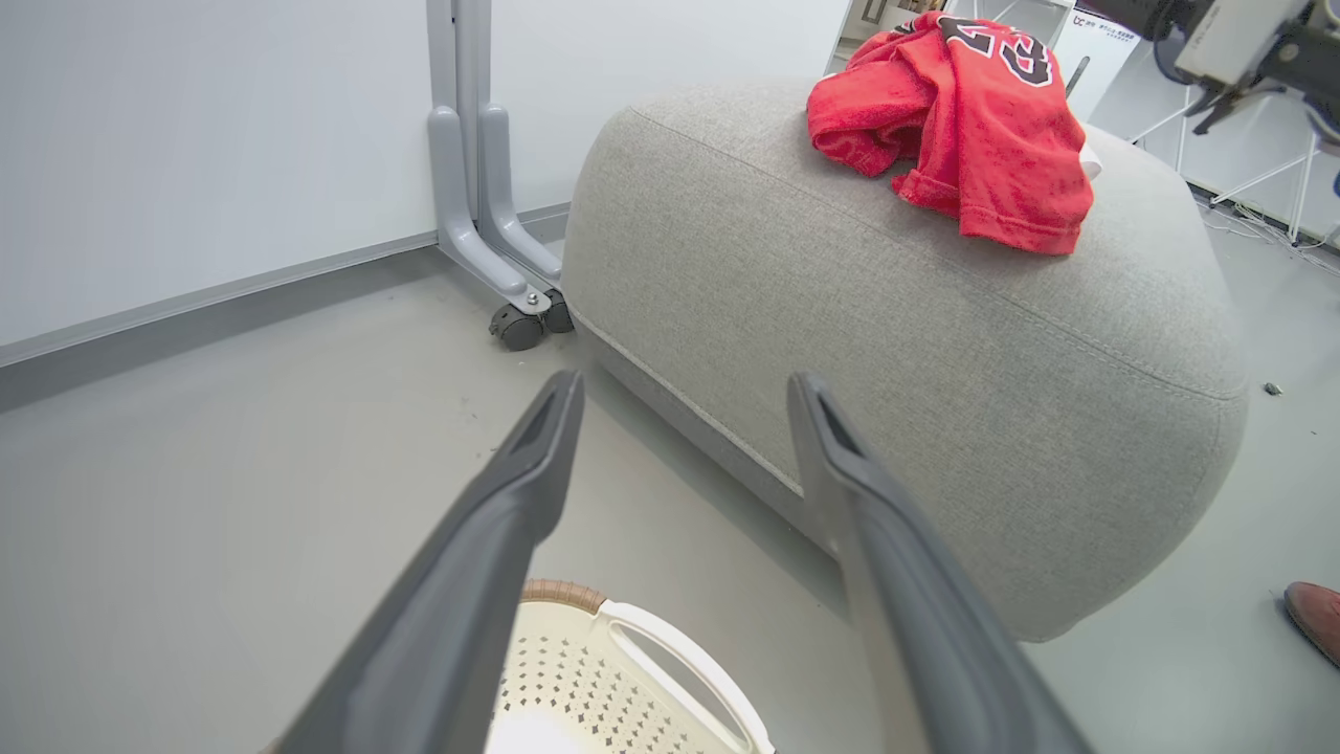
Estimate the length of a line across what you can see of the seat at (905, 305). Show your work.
Real size ≈ 51.2 cm
Endpoints: (592, 146), (1229, 469)
Apparent size = √((1229 - 592)² + (469 - 146)²) = 714 px
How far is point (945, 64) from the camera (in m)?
0.322
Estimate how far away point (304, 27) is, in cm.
45.4
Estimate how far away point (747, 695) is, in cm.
40.7
